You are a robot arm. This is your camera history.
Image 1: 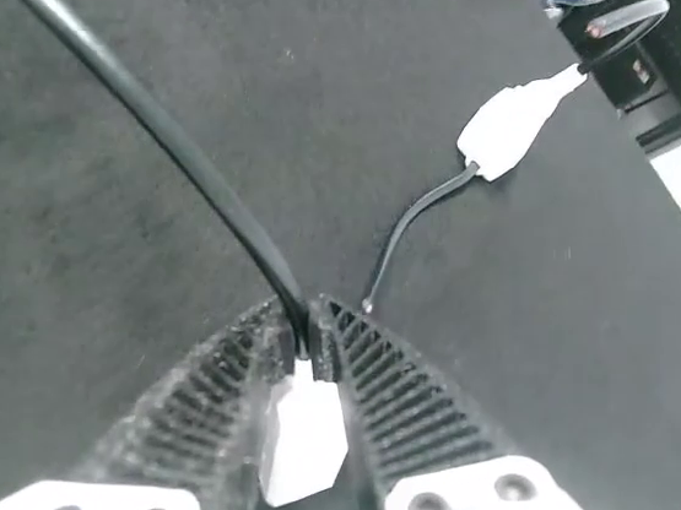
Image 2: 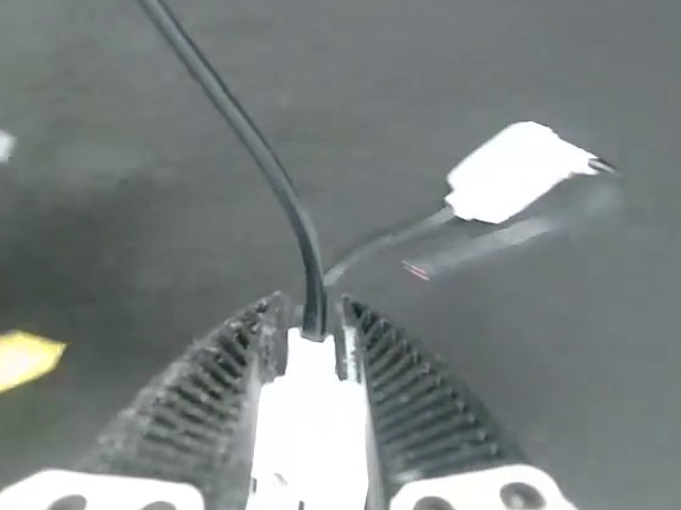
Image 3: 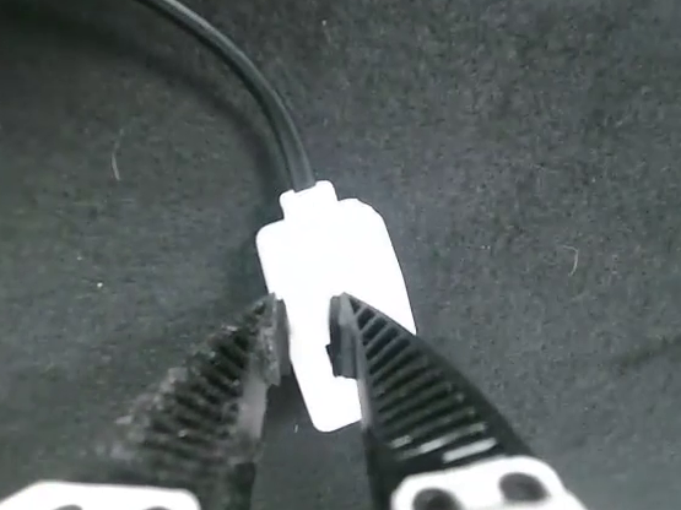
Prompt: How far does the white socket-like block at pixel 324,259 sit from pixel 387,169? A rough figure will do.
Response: 3 centimeters

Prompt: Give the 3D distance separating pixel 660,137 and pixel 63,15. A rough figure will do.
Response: 14 centimeters

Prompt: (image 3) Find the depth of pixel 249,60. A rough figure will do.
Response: 12 centimeters

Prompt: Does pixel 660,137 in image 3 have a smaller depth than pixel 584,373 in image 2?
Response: Yes

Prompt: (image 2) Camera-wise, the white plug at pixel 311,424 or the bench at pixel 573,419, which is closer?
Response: The white plug

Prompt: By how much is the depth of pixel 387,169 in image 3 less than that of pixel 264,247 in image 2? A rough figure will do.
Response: 14 centimeters

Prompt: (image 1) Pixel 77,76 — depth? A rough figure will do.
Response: 18 centimeters

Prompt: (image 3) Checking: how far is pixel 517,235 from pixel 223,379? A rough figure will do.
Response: 8 centimeters

